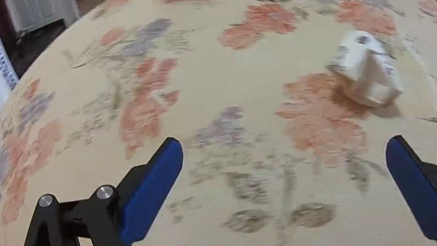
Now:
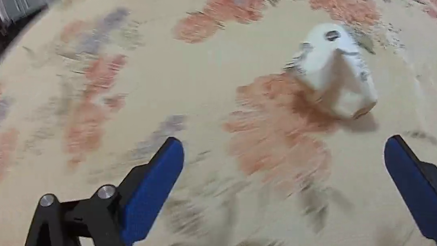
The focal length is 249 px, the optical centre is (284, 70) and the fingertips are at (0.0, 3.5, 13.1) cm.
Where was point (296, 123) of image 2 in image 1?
[337, 111]
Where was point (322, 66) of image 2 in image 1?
[357, 63]
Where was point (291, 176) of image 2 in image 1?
[337, 151]
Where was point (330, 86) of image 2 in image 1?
[364, 80]
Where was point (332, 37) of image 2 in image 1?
[362, 41]
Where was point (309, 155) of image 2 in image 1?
[349, 135]
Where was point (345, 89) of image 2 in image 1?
[375, 83]
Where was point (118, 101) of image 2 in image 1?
[174, 96]
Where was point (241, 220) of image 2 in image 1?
[298, 187]
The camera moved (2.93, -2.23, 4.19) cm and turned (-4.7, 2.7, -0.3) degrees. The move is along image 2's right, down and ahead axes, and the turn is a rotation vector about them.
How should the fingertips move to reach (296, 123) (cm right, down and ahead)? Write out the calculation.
Same point in image 1: (337, 111)
Lens distortion: small
Corrected for the turn = (337, 111) rotated by (4.7, -2.7, 0.3) degrees = (324, 90)
Parallax in y = 90 − 123 = -33 px
Pixels from centre = 90 − 70 = 20 px
Depth = (focal length × move down − pixels from centre × move ahead) / parallax = (249 × (-2.23) − 20 × 4.19) / (-33) = (-555.27 − 83.8) / (-33) = -639.07 / (-33) = 19.4 cm
Right of the camera = (x − centre x) × depth / focal length = (296 − 284) × 19.4 / 249 = 0.9 cm
Down from the camera = (y − centre y) × depth / focal length = (123 − 70) × 19.4 / 249 = 4.1 cm
From the fingertips = (right, down, depth) − fingertips = (0.9, 4.1, 19.4) − (0.0, 3.5, 13.1) = (0.9, 0.6, 6.3) cm
Between the fingers? no
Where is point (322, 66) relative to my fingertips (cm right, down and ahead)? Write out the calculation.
Same point in image 1: (357, 63)
Lens distortion: too large to triangulate
Estimated depth ≈ 18.9 cm
Right of the camera = (x − centre x) × depth / focal length = (322 − 284) × 18.9 / 249 = 2.9 cm
Down from the camera = (y − centre y) × depth / focal length = (66 − 70) × 18.9 / 249 = -0.3 cm
From the fingertips = (right, down, depth) − fingertips = (2.9, -0.3, 18.9) − (0.0, 3.5, 13.1) = (2.9, -3.8, 5.8) cm
Between the fingers? no
